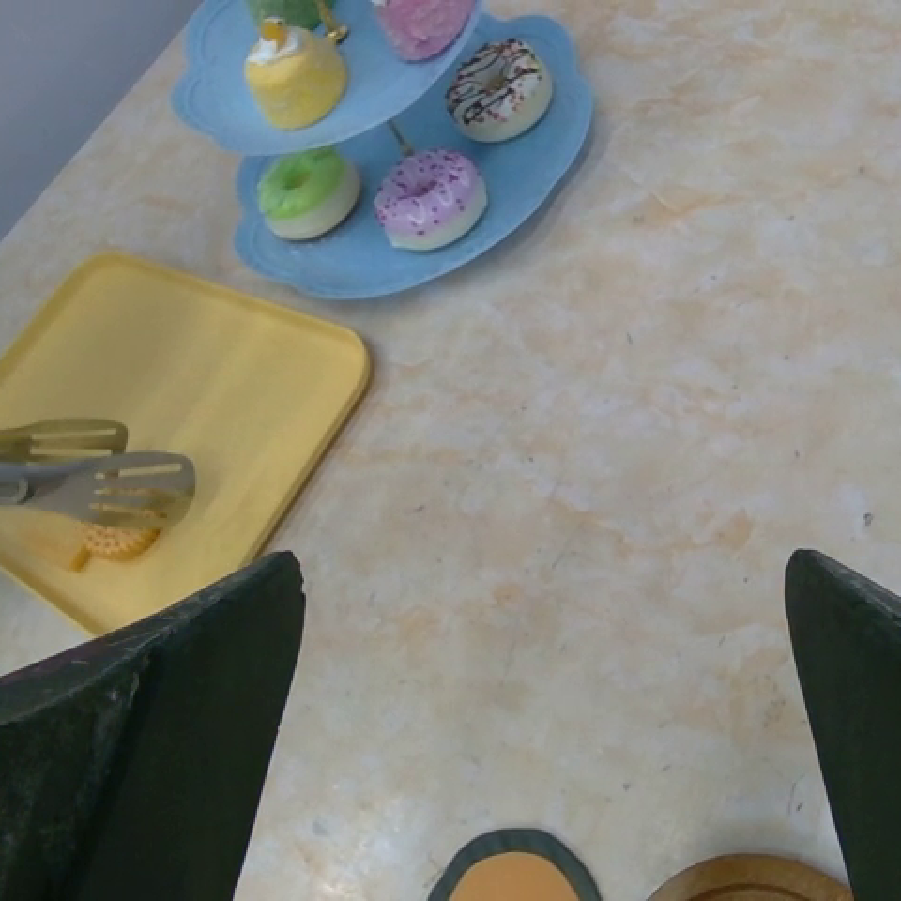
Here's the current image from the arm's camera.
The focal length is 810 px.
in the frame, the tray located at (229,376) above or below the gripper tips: above
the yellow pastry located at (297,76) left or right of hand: left
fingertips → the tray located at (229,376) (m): 0.426
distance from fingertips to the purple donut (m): 0.385
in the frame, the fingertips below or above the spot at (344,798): above
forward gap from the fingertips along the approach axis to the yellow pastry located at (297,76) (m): 0.355
